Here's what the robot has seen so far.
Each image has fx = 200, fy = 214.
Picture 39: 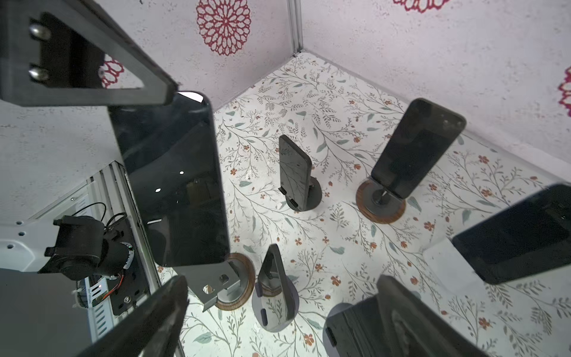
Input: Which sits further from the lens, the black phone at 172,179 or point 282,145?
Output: Point 282,145 is more distant.
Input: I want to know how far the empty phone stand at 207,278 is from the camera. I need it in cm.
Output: Close to 31.7 cm.
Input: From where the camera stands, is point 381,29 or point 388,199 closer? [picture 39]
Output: I'd say point 388,199.
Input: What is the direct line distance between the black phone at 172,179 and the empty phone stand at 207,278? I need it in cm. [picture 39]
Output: The distance is about 21.9 cm.
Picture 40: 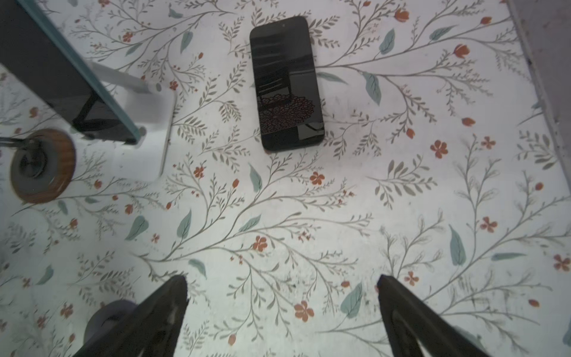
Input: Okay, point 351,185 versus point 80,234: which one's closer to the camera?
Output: Point 351,185, by the look of it.
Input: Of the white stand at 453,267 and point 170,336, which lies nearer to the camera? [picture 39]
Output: Point 170,336 is the nearer one.
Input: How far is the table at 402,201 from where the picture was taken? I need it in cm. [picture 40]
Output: Somewhere near 20.3 cm.
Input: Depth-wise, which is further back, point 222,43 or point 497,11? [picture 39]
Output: Point 222,43, it's more distant.
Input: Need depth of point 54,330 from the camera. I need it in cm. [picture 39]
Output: That's 39.8 cm.
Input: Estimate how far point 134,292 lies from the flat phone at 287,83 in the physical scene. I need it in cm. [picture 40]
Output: approx 28.3 cm
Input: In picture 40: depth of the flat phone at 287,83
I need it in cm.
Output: Roughly 23.0 cm.
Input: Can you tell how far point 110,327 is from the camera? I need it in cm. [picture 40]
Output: It's about 22.0 cm away.
